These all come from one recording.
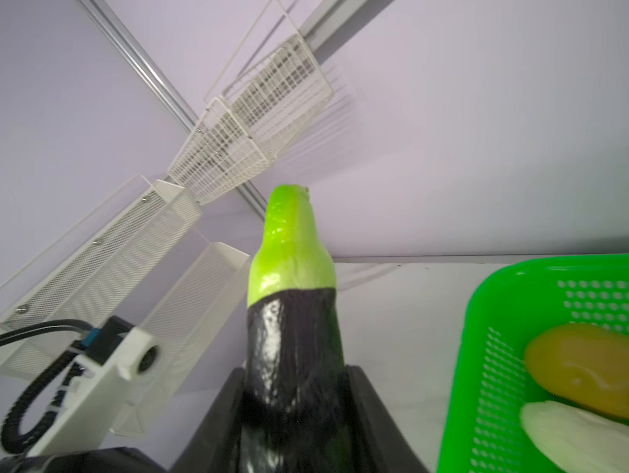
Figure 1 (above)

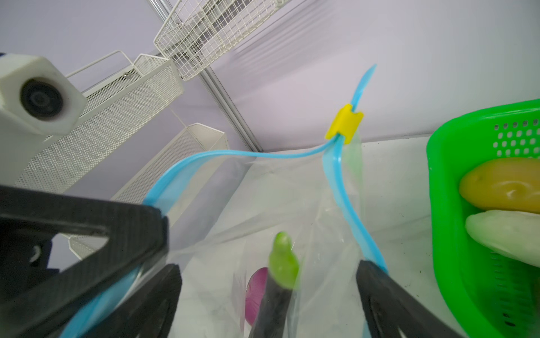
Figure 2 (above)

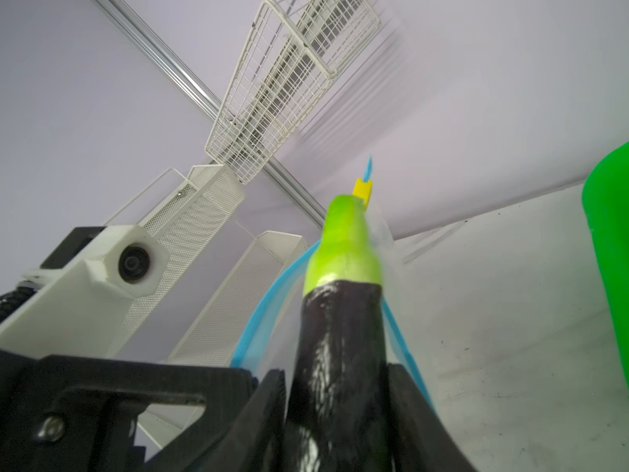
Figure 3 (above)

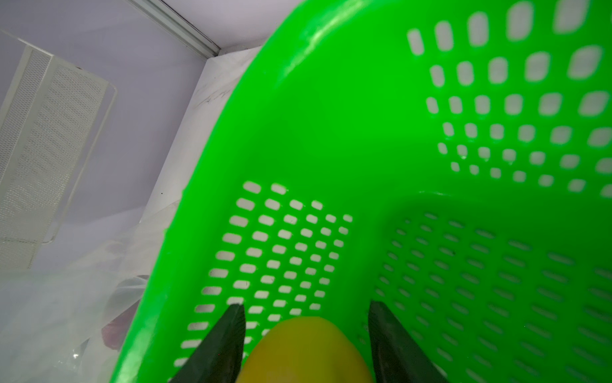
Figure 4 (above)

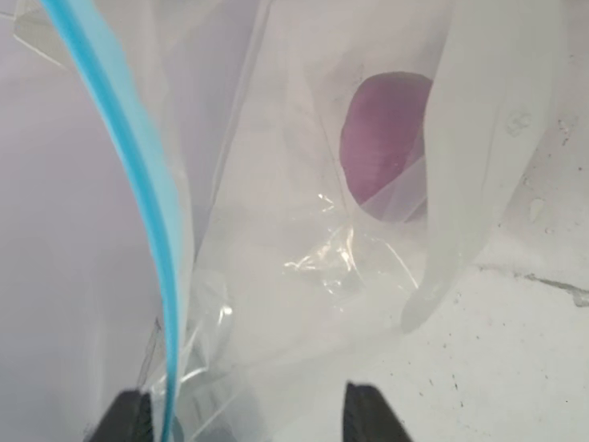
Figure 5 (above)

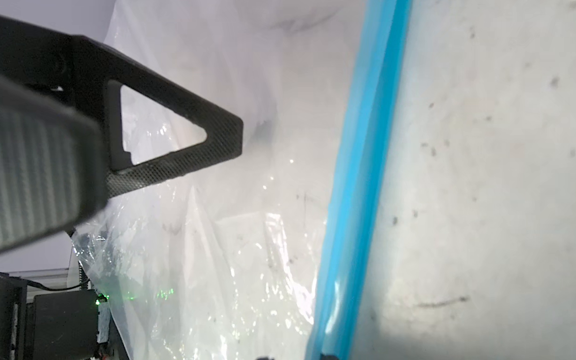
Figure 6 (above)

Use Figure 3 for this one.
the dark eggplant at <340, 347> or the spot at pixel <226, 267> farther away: spot at pixel <226, 267>
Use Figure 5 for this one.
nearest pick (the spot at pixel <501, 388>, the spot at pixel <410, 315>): spot at pixel <501, 388>
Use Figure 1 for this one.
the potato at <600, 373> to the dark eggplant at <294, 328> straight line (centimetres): 29.6
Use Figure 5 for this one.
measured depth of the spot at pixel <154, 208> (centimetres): 9.6
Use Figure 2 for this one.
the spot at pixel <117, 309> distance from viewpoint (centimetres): 6.5
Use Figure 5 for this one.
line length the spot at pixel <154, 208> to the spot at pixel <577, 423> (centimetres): 21.7
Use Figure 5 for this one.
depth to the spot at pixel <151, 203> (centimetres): 9.6
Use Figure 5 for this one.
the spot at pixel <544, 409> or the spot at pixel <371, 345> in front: spot at pixel <544, 409>
